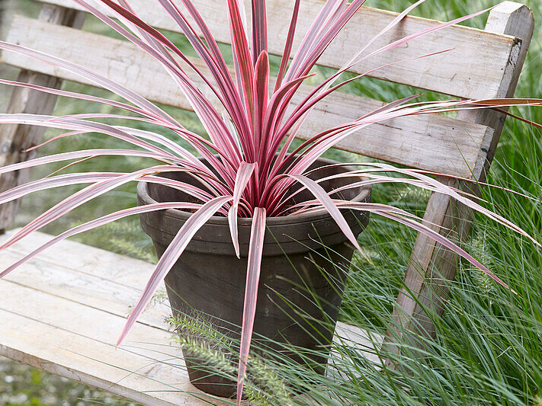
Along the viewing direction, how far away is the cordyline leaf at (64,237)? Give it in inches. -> 57.9 in.
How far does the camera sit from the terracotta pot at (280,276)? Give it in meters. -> 1.488 m.
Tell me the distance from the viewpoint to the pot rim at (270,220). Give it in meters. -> 1.473 m.
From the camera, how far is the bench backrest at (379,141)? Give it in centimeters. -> 165.0 cm.
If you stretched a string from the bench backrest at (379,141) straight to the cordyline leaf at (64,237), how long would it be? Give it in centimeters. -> 40.3 cm.
